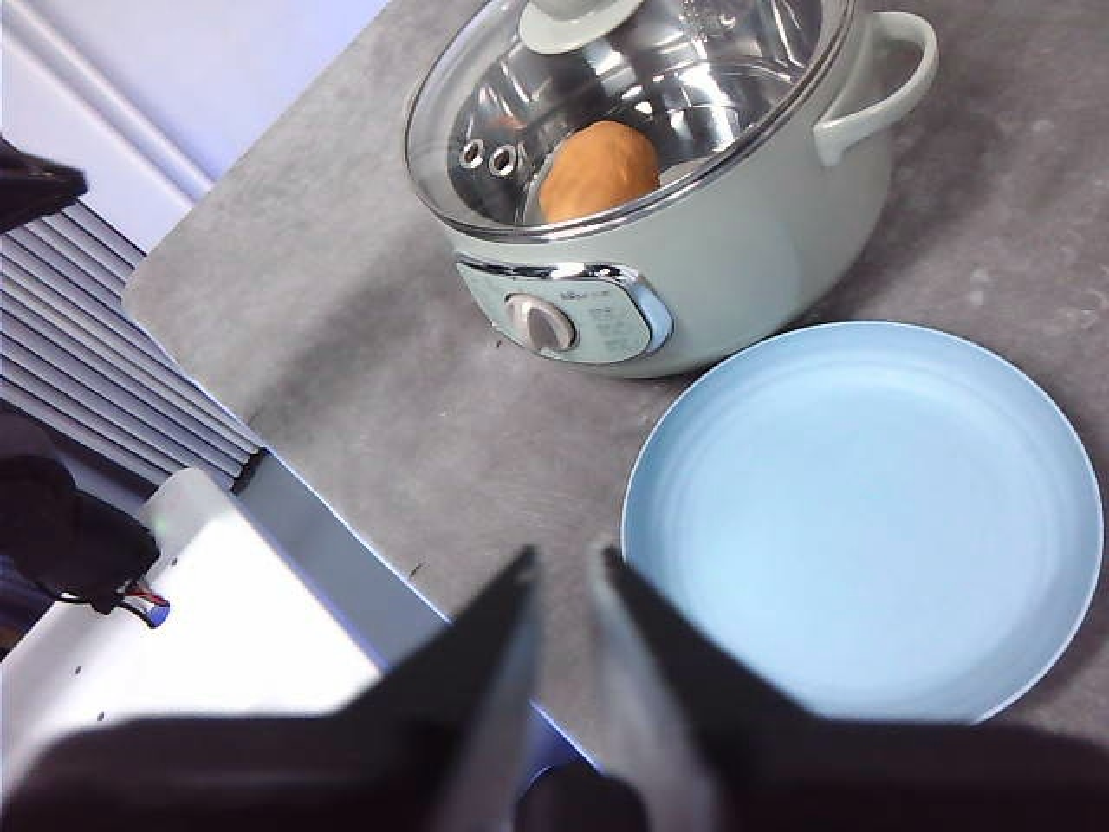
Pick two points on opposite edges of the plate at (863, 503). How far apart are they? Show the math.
Actual size ≈ 19.4 cm
Edges: (699, 380), (1061, 652)
Size in the image = sqrt((1061 - 699)^2 + (652 - 380)^2) = 453 px
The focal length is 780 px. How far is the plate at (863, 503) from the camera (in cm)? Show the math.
Depth = focal length * actual size / size in the image = 780 * 19.4 / 453 = 33.4 cm
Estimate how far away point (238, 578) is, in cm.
50.8
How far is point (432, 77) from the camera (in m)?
0.448
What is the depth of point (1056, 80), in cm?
43.8
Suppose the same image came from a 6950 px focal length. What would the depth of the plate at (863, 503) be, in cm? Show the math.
Depth = focal length * actual size / size in the image = 6950 * 19.4 / 453 = 297.6 cm
